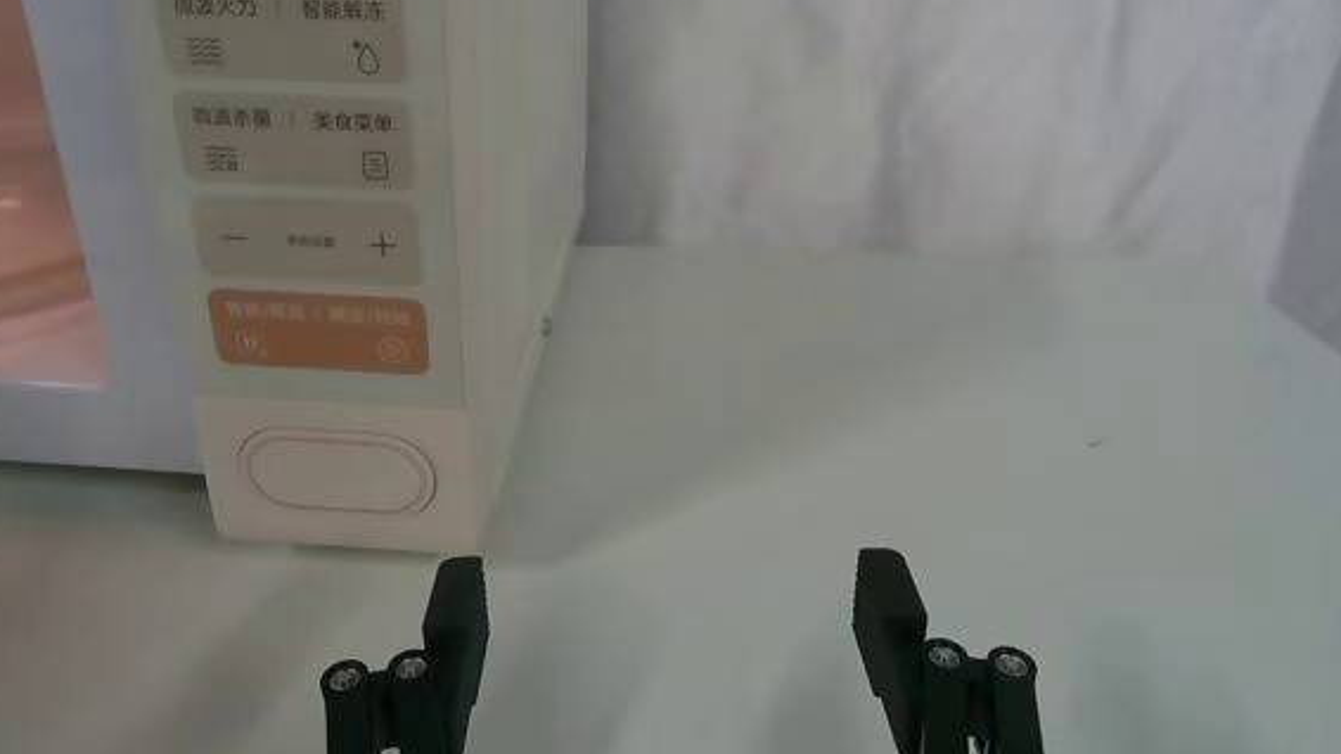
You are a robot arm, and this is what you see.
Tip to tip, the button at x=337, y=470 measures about 56 mm.
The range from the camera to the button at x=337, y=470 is 268 mm.
